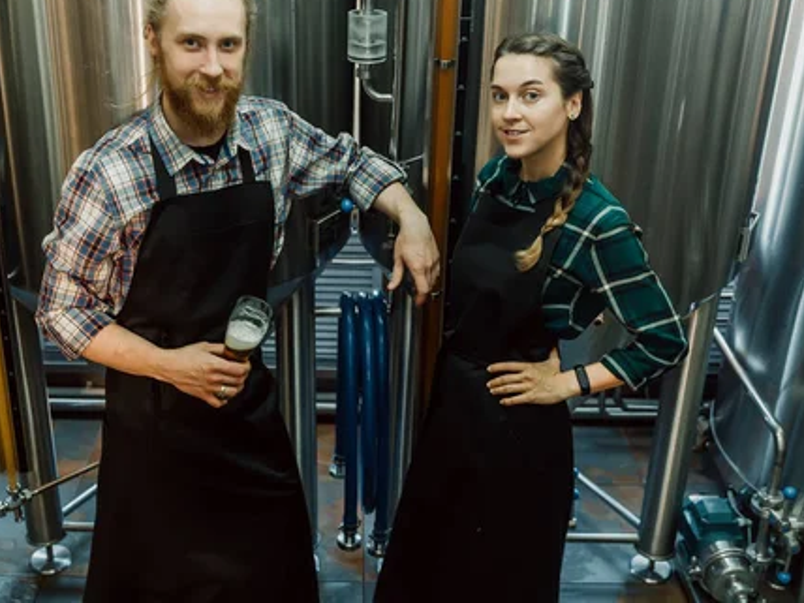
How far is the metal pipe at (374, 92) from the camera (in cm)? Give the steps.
Opposite edges: (359, 73), (394, 103)
Actual size ≈ 9.4 cm
Apparent size = √((394 - 359)² + (103 - 73)²) = 46 px
Focal length ≈ 1060 px
Depth = focal length × actual size / apparent size = 1060 × 9.4 / 46 = 216.6 cm
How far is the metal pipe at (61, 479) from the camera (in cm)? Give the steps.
Opposite edges: (30, 494), (99, 463)
Actual size ≈ 18.9 cm
Apparent size = √((99 - 30)² + (494 - 463)²) = 76 px
Depth = focal length × actual size / apparent size = 1060 × 18.9 / 76 = 263.6 cm
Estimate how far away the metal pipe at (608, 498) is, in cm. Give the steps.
Opposite edges: (575, 474), (640, 525)
Actual size ≈ 22.5 cm
Apparent size = √((640 - 575)² + (525 - 474)²) = 83 px
Depth = focal length × actual size / apparent size = 1060 × 22.5 / 83 = 287.3 cm
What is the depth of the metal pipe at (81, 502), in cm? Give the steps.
Opposite edges: (93, 484), (86, 531)
Actual size ≈ 13.3 cm
Apparent size = √((93 - 86)² + (531 - 484)²) = 48 px
Depth = focal length × actual size / apparent size = 1060 × 13.3 / 48 = 293.7 cm
